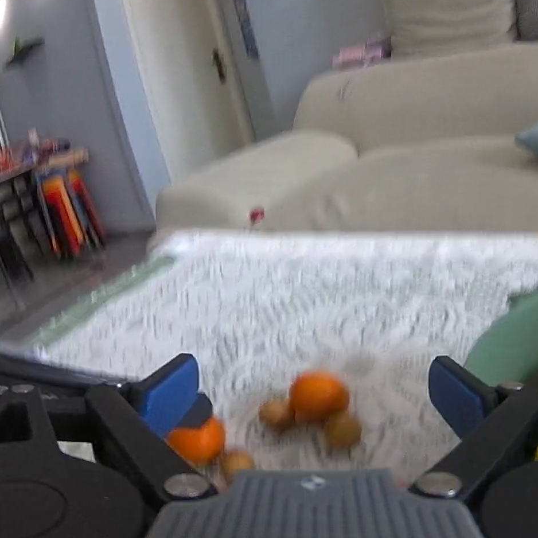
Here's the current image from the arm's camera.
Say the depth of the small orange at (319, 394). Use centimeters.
29.6
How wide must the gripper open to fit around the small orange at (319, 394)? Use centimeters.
4.3
